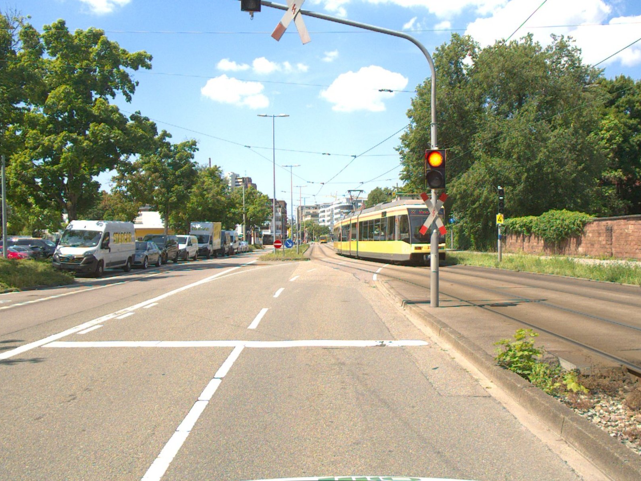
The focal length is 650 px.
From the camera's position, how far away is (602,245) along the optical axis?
1293 inches

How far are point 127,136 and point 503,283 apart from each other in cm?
2533

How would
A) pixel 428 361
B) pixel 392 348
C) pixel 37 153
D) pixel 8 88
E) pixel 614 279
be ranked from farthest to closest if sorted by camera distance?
1. pixel 37 153
2. pixel 8 88
3. pixel 614 279
4. pixel 392 348
5. pixel 428 361

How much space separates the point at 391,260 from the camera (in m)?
35.5

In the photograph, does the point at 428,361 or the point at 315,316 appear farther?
the point at 315,316

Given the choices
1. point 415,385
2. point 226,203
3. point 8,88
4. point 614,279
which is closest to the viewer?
point 415,385

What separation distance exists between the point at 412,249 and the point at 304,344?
23186 millimetres

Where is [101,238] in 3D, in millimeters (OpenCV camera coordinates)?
(-9972, -72, 29646)

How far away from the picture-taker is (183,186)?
5433cm

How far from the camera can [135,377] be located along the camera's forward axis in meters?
7.06

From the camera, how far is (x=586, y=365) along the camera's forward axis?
22.4 ft

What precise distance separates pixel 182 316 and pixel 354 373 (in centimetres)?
623

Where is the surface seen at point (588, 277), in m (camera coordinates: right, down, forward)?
(8.30, 1.08, 19.84)

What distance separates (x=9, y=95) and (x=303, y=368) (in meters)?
20.8

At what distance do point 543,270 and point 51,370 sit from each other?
768 inches

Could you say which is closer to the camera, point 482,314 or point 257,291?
point 482,314

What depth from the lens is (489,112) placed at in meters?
53.1

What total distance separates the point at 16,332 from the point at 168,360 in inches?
156

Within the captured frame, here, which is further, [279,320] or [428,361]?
[279,320]

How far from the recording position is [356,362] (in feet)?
26.1

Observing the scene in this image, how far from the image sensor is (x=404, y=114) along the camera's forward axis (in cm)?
5953

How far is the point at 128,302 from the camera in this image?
1590 centimetres

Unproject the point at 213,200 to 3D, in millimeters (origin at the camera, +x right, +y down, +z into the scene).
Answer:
(-10630, -3786, 64586)
